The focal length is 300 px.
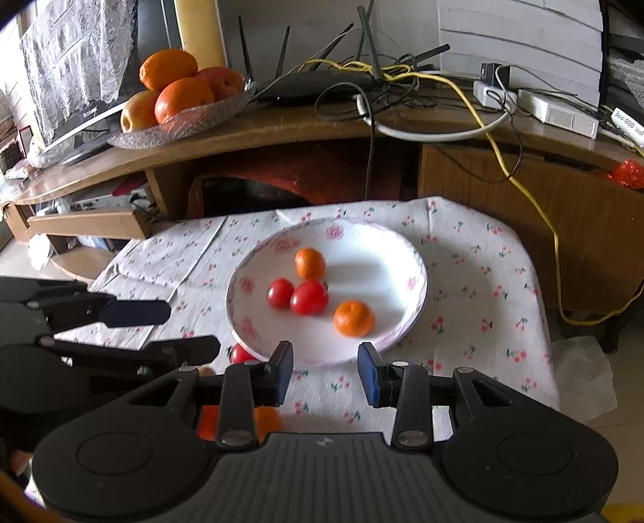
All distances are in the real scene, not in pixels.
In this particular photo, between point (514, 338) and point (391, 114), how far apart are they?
265 millimetres

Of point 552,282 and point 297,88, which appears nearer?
point 552,282

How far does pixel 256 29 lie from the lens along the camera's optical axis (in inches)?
20.03

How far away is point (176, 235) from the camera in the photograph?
0.425 meters

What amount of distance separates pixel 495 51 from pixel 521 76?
78 mm

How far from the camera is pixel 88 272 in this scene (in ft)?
2.105

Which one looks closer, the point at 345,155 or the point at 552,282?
the point at 552,282

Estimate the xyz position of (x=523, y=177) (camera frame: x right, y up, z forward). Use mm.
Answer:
(234, 120, 280)

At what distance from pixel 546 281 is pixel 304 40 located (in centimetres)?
67.1

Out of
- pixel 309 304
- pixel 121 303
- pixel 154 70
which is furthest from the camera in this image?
pixel 154 70

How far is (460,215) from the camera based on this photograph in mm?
314

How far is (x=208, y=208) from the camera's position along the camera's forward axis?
479mm

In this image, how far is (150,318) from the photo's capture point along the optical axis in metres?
0.177

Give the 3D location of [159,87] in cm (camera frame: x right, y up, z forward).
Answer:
(-24.7, 28.9, 33.2)

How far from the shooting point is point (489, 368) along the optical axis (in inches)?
8.37

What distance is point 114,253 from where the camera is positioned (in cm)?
68.5

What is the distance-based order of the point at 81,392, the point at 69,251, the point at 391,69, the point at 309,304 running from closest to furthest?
the point at 81,392 < the point at 309,304 < the point at 391,69 < the point at 69,251

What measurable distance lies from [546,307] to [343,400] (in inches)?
14.31

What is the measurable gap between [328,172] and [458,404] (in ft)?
1.339

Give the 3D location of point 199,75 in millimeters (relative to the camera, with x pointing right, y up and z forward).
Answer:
(-183, 301, 338)

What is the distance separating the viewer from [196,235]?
1.360 feet

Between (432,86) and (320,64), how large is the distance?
22.9 centimetres

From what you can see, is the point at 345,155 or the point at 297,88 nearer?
the point at 297,88
